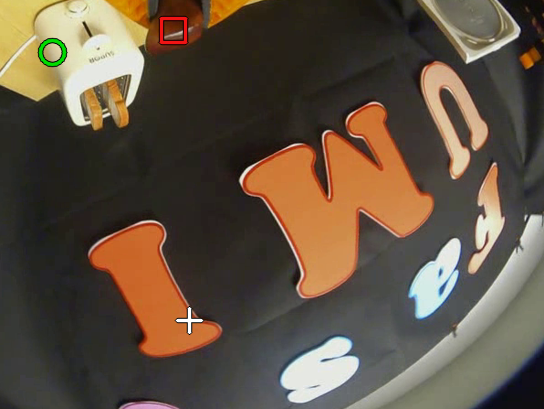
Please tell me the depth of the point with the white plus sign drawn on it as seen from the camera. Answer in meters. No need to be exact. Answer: 0.52
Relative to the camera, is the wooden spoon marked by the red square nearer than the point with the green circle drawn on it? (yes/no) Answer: yes
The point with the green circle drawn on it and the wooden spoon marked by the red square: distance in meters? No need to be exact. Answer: 0.32
